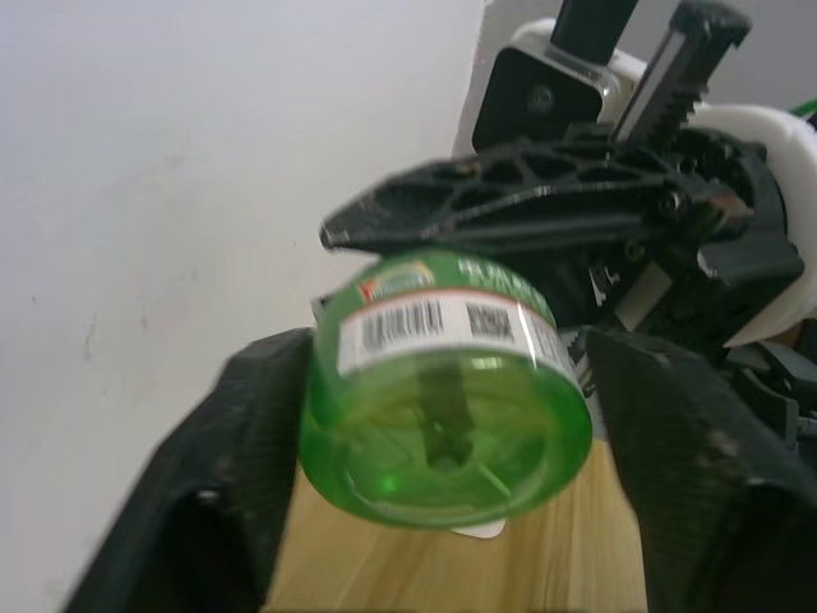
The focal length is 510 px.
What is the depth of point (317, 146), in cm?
32.8
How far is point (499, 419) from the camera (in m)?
0.09
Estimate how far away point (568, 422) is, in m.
0.09
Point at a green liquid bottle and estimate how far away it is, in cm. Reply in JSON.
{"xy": [447, 420], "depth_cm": 8.6}
